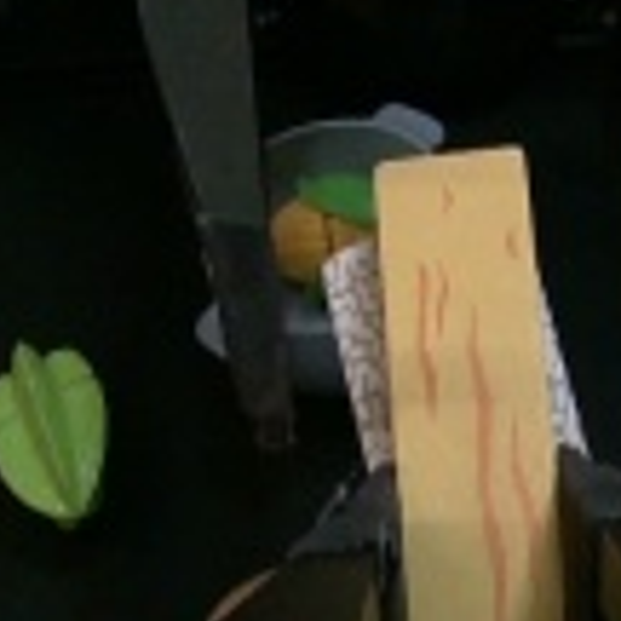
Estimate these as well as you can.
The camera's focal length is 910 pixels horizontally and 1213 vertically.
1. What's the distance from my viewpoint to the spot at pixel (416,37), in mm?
584 mm
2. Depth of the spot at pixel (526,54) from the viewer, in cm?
60.3 cm
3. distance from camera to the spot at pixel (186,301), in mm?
498 mm
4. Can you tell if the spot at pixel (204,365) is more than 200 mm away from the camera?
Yes
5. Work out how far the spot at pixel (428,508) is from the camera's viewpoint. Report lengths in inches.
5.0 in
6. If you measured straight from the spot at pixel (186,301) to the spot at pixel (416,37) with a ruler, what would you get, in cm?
20.4 cm
